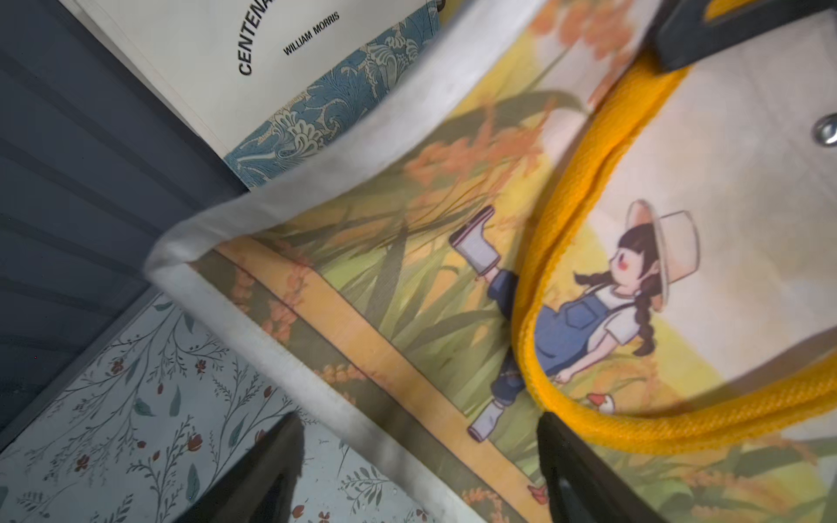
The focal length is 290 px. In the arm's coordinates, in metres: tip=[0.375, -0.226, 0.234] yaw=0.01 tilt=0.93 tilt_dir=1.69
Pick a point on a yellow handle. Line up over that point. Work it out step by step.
Yellow handle: at (576, 191)
Going straight down, the gripper lands at: (449, 418)
Error right in the picture ~ 0.061 m
Error up in the picture ~ 0.072 m
Picture right, in the arm's axes = (cos(yaw), sin(yaw)) = (cos(0.01), sin(0.01)) = (1.000, 0.010)
Picture up, in the arm's axes = (-sin(yaw), cos(yaw)) = (-0.010, 1.000)
Move = error right * picture right + error up * picture up = 0.061 * (1.000, 0.010) + 0.072 * (-0.010, 1.000) = (0.060, 0.073) m
Target = tip + move = (0.375, -0.226) + (0.060, 0.073) = (0.435, -0.153) m
Length of the move = sqrt(0.060**2 + 0.073**2) = 0.094 m
Lined up before the move (within 0.02 m)? 0.094 >= 0.02, so no
